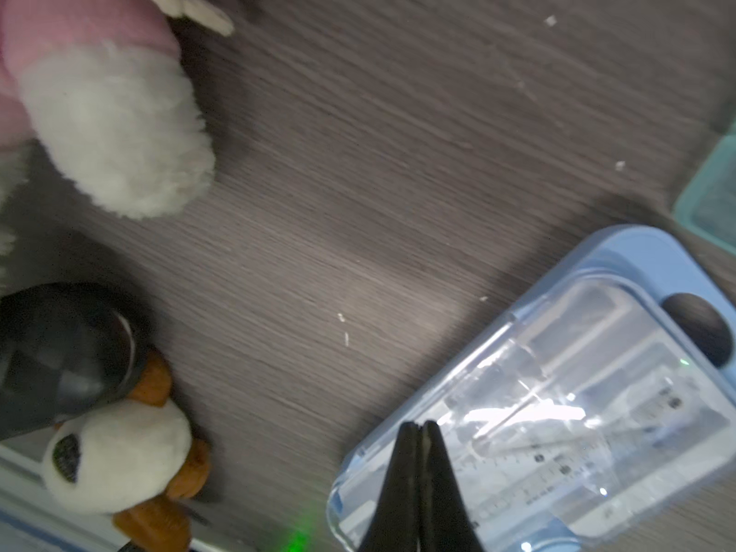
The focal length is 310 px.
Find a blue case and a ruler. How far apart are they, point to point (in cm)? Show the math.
Blue case: pixel (584, 396), depth ≈ 12.3 cm
Ruler: pixel (552, 469), depth ≈ 13.4 cm
Gap in the image plane ≈ 3.5 cm
Depth gap = 13.4 - 12.3 = 1.1 cm
Total distance = √(gap in the image plane² + depth gap²) = √(3.5² + 1.1²) = 3.7 cm
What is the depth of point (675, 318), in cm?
12.8
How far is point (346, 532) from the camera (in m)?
0.061
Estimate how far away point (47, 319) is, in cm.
13.1
